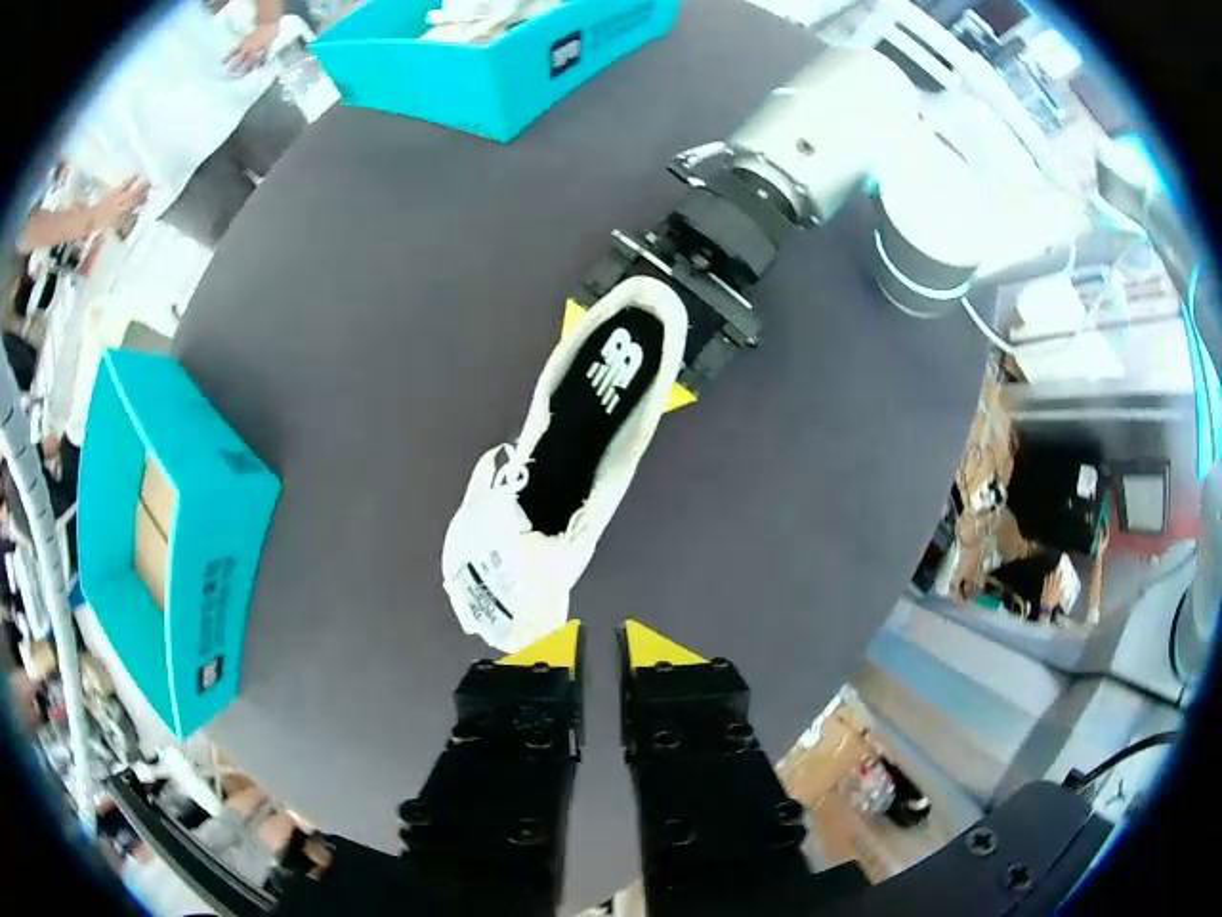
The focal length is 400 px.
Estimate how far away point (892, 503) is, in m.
0.36
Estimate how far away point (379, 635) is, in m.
0.33
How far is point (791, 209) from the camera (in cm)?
21.9
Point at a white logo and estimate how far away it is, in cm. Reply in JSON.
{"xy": [613, 373], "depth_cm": 29.3}
